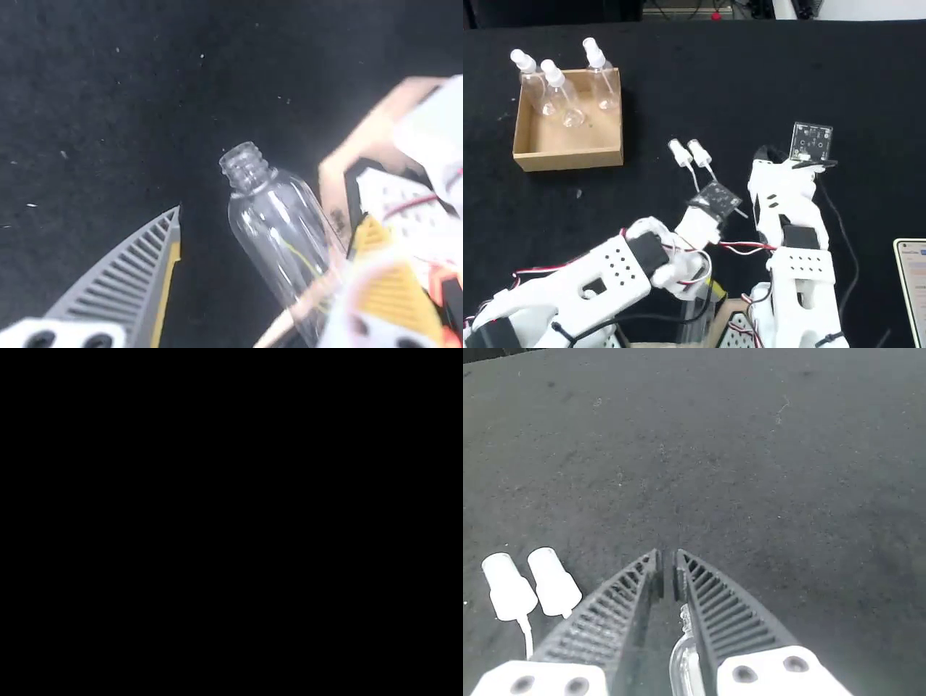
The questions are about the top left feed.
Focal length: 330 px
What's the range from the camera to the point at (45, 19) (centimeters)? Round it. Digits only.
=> 16
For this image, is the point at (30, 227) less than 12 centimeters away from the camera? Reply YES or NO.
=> NO.
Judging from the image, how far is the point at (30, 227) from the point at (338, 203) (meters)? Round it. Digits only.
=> 0.17
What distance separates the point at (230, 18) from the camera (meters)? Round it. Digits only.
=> 0.16
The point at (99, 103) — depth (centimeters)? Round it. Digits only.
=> 16
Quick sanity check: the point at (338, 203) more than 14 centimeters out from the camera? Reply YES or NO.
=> YES.
